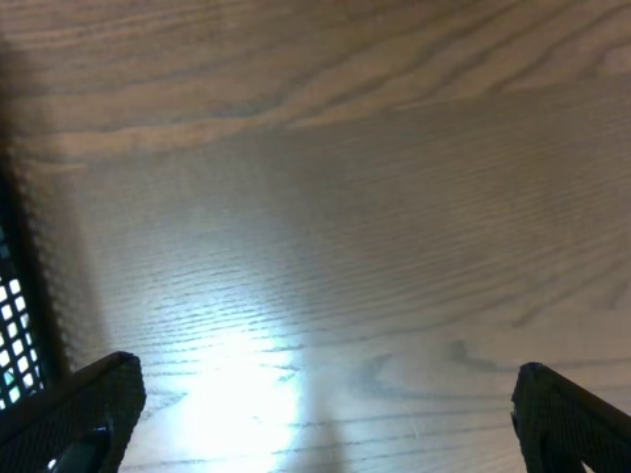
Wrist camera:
Along the camera's viewing axis, point (439, 42) is 0.287 m out.
Ranking point (257, 267) and point (611, 418) by depth, the farther comes out as point (257, 267).
Point (417, 270) lies at roughly 0.320 m from the camera.
Along the camera's viewing axis, point (316, 122) is 0.295 m out.
The range from the camera to point (146, 310) is 0.319 m.
The depth at point (306, 49) is 0.285 m.
The direct distance between point (417, 270) and point (257, 267) works out to 0.120 m.
